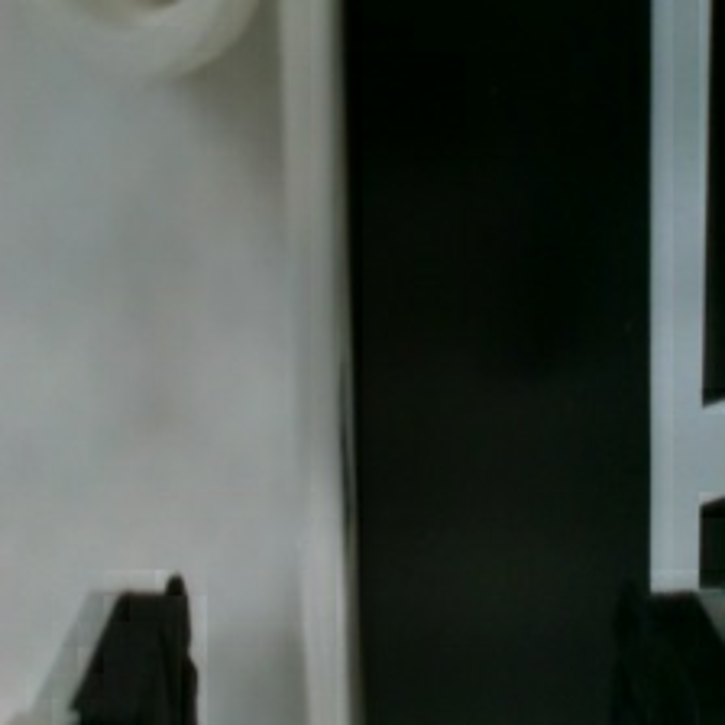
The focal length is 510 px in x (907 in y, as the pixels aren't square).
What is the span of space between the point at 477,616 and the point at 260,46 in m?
0.086

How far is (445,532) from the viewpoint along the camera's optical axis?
0.118m

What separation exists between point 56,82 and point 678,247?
12.6 centimetres

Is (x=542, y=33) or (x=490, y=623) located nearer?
(x=542, y=33)

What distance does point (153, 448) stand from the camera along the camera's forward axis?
0.373 ft

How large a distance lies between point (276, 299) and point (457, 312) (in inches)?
1.51

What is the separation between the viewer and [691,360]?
0.111 metres

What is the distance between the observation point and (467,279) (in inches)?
4.21

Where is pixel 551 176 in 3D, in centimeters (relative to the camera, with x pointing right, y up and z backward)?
(3.7, 2.0, -10.3)

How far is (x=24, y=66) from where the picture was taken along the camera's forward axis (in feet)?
0.321

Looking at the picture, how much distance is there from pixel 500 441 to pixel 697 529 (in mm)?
49

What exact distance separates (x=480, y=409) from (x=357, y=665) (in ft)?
0.154

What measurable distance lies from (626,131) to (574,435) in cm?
3.7

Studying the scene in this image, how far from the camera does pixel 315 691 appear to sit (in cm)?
12.6

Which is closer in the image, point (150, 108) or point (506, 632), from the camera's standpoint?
point (150, 108)

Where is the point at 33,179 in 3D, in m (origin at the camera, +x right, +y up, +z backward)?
(-0.067, 0.020, -0.102)

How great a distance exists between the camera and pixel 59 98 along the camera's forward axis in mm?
99

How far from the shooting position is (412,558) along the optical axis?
0.119 meters

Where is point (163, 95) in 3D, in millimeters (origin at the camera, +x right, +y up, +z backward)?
(-39, 28, -99)

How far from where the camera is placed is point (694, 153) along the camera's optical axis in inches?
4.06
